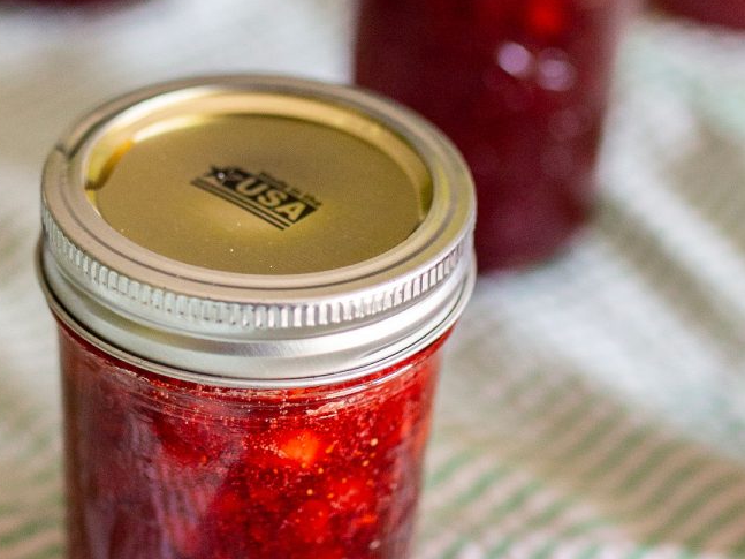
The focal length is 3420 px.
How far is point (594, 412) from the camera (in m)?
0.704
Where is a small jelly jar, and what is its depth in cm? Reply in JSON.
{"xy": [248, 386], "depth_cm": 56.3}
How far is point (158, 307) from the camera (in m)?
0.561
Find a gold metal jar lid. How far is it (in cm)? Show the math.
Pixel: (259, 232)
Edge pixels: (46, 223), (469, 238)
Size in pixels = √((469 - 46)² + (238 - 223)²) = 423 px
Actual size ≈ 7.3 cm
Distance from the camera = focal length · actual size / size in pixels = 3420 · 7.3 / 423 = 59.0 cm
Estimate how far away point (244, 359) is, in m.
0.561
